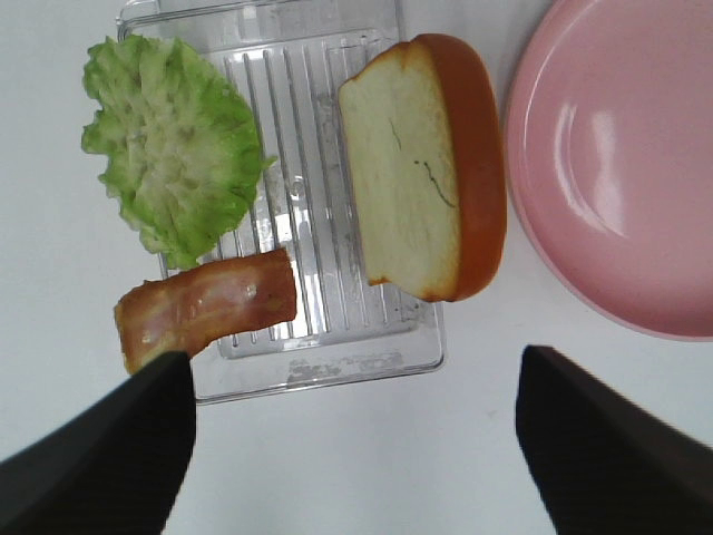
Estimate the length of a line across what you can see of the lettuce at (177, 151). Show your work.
Physical size ≈ 11.4 cm
Edges: (96, 45), (236, 227)
Apparent size = sqrt((236 - 96)^2 + (227 - 45)^2) = 230 px
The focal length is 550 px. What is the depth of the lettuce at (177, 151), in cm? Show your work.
Distance = focal length * physical size / apparent size = 550 * 11.4 / 230 = 27.3 cm
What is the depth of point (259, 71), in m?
0.305
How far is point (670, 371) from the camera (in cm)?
32.2
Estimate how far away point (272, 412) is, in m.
0.323
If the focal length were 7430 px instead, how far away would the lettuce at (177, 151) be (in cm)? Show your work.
Distance = focal length * physical size / apparent size = 7430 * 11.4 / 230 = 368.3 cm
